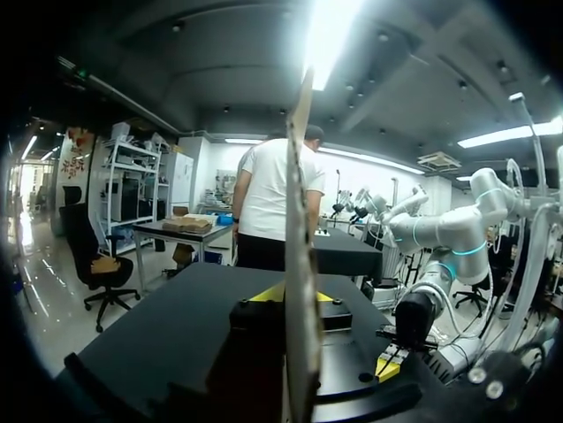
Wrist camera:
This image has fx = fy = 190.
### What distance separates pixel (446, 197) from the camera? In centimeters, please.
396

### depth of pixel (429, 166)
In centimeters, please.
407

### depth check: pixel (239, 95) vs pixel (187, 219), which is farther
pixel (239, 95)

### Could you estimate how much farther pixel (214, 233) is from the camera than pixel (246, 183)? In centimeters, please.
43

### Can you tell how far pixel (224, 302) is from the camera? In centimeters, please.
48

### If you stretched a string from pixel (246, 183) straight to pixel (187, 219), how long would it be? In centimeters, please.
84

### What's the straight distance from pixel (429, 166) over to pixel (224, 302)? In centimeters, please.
599

